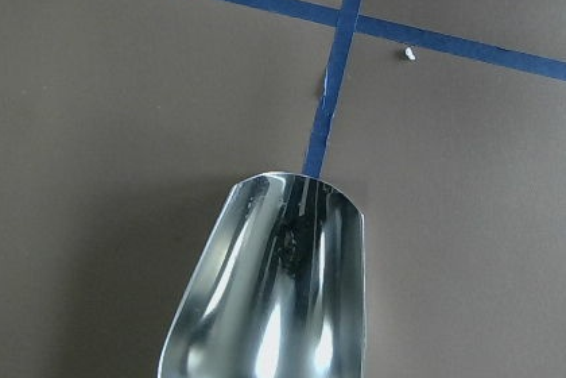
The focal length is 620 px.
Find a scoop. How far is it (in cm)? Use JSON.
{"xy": [266, 342], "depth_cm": 31.3}
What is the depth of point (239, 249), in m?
0.318
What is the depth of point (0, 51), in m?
0.340
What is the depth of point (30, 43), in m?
0.340
